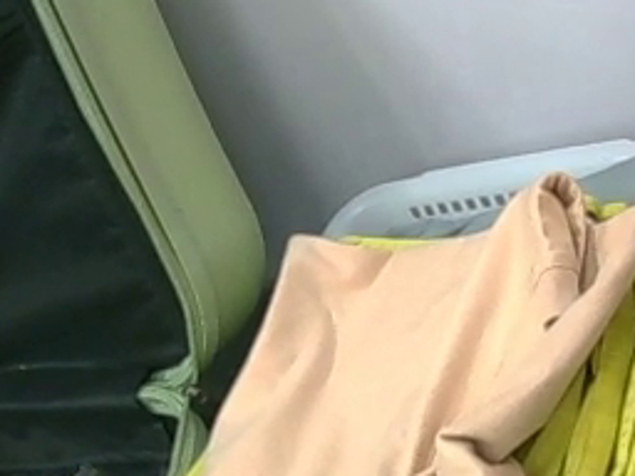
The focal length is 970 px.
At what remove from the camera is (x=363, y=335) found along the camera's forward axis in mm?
520

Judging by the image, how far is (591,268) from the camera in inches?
16.66

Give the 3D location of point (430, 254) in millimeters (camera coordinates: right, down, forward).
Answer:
(63, 10, 535)

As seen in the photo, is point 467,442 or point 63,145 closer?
point 467,442

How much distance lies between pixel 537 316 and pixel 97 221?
296 mm

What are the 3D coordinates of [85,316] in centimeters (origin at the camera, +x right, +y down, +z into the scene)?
(-15.6, 5.4, 66.8)

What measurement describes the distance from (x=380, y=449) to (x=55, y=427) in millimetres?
334

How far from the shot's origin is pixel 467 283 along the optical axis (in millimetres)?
461

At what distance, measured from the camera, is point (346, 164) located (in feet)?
2.38

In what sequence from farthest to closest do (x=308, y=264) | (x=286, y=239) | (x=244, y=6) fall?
(x=286, y=239) > (x=244, y=6) > (x=308, y=264)

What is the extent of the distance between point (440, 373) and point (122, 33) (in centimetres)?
25.8

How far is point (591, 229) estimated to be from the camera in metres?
0.44

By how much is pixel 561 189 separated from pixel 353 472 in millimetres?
164

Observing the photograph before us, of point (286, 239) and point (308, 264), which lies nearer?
point (308, 264)

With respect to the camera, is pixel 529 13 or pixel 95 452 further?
pixel 95 452

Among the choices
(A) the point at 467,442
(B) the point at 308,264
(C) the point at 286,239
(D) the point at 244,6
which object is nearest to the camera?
(A) the point at 467,442

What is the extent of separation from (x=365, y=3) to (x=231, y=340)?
22.2 centimetres

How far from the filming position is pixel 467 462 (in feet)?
1.19

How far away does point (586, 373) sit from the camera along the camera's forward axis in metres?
0.41

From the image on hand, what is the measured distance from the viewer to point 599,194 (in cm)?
51.6

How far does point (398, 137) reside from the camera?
0.69 m

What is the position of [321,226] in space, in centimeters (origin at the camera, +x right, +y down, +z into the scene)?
(0.4, -0.7, 79.0)

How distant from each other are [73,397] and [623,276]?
0.41 metres
